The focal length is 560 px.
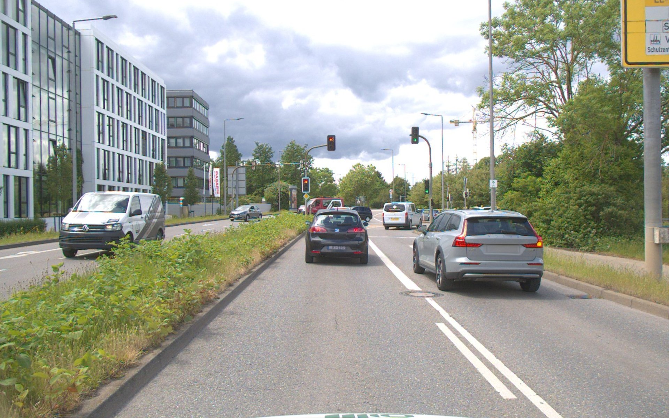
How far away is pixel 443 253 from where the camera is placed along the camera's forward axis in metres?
10.5

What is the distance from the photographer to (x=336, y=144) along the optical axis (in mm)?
43480

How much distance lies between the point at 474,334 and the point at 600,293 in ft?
14.5

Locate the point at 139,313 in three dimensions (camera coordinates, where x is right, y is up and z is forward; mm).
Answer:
(-2139, -1095, 6007)

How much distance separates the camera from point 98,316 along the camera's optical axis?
17.4ft

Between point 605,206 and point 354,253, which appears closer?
point 354,253

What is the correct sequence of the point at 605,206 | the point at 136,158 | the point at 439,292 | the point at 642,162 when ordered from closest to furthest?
the point at 439,292
the point at 605,206
the point at 642,162
the point at 136,158

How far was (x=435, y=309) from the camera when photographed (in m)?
8.63

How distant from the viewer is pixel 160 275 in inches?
311

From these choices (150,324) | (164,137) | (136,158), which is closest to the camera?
(150,324)

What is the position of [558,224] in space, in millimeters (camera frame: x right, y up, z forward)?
(10424, -863, 26842)

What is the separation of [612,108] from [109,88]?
170 feet

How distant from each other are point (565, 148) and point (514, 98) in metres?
3.73

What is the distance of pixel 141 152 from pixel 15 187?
28408 millimetres

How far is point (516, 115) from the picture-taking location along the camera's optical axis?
30.9 meters

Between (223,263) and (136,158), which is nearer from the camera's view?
(223,263)

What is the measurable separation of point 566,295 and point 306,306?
476cm

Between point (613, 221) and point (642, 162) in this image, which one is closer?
point (613, 221)

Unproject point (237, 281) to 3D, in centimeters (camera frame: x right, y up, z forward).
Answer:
(-187, -133, 1028)

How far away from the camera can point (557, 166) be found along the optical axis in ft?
92.0

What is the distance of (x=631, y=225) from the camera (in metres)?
26.0

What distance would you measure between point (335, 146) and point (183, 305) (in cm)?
3729

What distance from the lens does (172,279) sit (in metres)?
7.78
